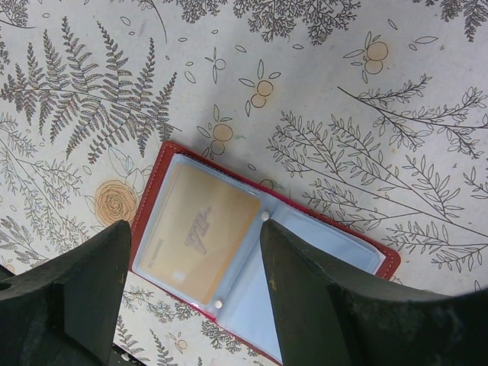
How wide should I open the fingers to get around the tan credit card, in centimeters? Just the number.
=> 6.0
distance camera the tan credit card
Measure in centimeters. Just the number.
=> 21.1
